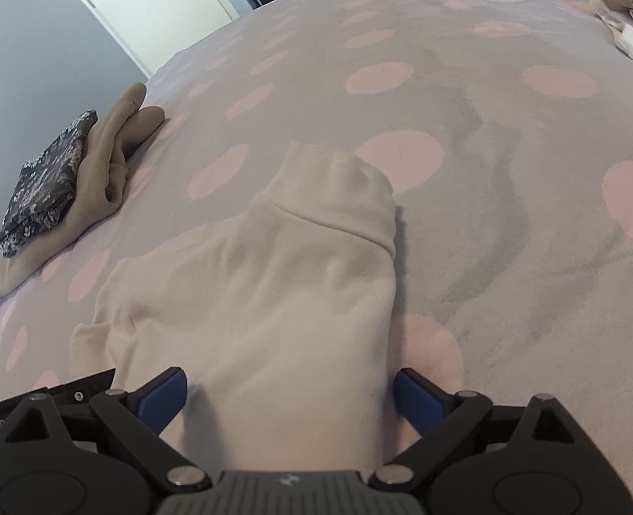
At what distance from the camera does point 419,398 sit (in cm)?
10.7

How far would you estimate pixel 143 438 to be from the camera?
0.201 feet

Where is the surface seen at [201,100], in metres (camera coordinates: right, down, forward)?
(-0.191, -0.272, 0.543)

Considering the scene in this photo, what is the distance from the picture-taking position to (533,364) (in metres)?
0.12

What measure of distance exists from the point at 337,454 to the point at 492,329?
8.5 cm

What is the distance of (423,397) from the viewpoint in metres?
0.10

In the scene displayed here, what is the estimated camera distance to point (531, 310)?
5.44 inches

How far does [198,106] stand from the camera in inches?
20.61

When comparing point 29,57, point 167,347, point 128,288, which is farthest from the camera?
point 29,57

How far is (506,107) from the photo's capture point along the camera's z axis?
0.740 feet

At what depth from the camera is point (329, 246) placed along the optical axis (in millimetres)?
165

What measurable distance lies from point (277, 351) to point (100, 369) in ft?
0.46

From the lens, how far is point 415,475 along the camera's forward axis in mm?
55

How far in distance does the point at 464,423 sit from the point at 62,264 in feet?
1.69

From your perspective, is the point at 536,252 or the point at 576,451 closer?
the point at 576,451

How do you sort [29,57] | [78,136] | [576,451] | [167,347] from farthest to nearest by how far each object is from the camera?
[29,57]
[78,136]
[167,347]
[576,451]

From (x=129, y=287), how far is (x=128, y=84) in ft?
8.15

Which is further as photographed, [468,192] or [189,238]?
[189,238]

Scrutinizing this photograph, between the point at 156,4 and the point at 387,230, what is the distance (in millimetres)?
2616

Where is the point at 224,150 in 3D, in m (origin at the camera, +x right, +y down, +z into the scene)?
(-0.095, -0.115, 0.356)

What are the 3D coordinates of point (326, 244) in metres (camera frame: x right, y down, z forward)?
(0.005, -0.006, 0.166)

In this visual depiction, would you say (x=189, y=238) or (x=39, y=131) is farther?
(x=39, y=131)

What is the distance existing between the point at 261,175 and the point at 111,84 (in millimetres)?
2340
